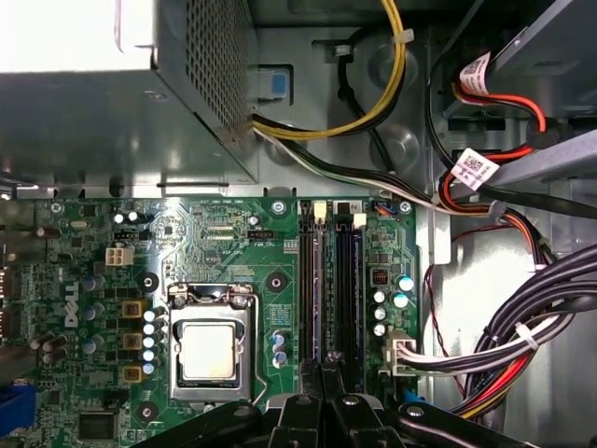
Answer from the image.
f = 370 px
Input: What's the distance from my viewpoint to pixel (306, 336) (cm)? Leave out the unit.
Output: 20.4
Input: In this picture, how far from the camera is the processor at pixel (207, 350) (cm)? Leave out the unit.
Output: 20.8
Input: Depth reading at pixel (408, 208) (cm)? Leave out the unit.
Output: 21.2
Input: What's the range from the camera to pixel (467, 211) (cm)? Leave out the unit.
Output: 19.1
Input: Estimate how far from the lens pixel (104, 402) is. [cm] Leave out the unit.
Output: 21.2
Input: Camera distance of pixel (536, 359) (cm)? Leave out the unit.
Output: 22.6
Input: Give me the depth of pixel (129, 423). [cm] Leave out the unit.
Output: 21.3
